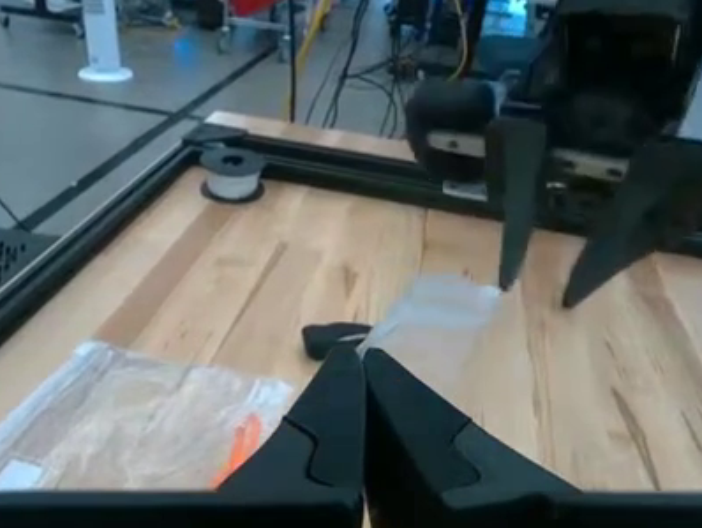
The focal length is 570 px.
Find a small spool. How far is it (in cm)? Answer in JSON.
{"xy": [233, 184], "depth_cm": 58.5}
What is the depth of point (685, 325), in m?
0.477
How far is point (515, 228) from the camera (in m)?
0.246
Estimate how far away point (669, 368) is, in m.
0.429
